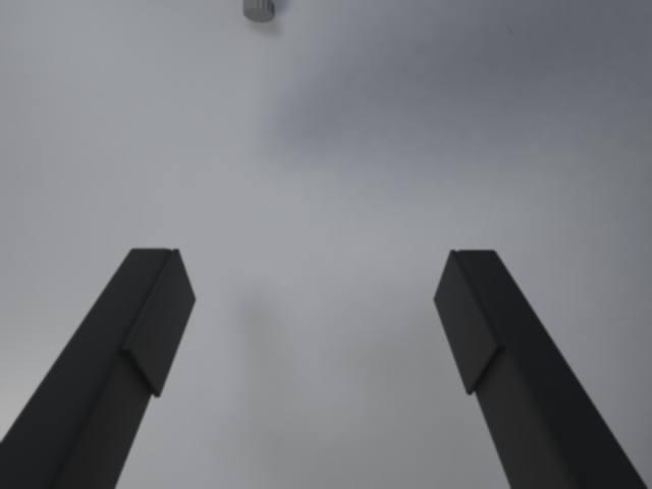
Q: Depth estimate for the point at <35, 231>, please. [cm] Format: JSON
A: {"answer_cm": 12.6}
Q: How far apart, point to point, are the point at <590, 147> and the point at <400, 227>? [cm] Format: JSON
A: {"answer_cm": 13.2}
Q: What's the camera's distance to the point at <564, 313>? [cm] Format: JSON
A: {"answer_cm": 21.7}
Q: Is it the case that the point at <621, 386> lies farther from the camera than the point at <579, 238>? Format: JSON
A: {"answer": true}
